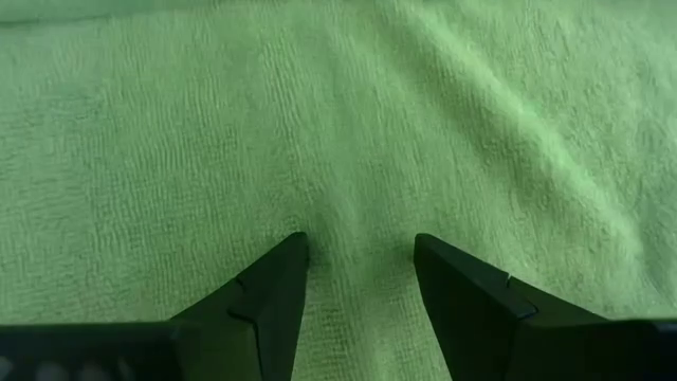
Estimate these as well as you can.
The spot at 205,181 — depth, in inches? 4.4
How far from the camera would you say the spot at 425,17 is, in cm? 12.0
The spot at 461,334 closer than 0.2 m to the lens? Yes.
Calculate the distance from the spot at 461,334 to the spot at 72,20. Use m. 0.151
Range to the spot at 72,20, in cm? 11.3
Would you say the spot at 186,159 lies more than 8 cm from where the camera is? Yes.
